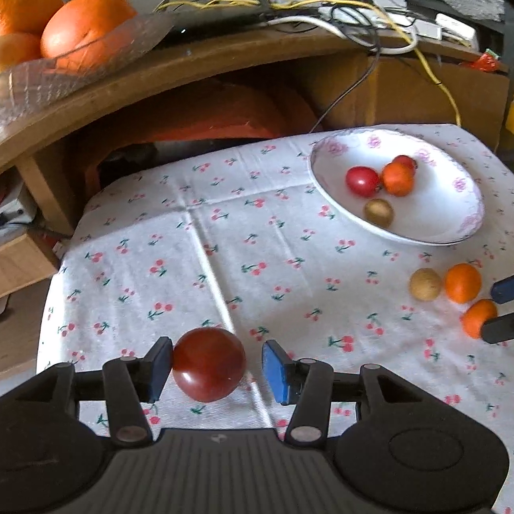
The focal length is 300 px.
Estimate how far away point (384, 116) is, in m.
0.314
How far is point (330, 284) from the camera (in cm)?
20.9
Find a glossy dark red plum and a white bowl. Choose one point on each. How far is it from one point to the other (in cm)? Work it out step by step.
Glossy dark red plum: pixel (210, 362), depth ≈ 14.1 cm
White bowl: pixel (442, 211), depth ≈ 22.4 cm
Gap across the image ≈ 24.8 cm
Depth gap = 22.4 - 14.1 = 8.3 cm
Total distance = √(gap across the image² + depth gap²) = √(24.8² + 8.3²) = 26.2 cm
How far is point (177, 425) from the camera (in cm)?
16.0
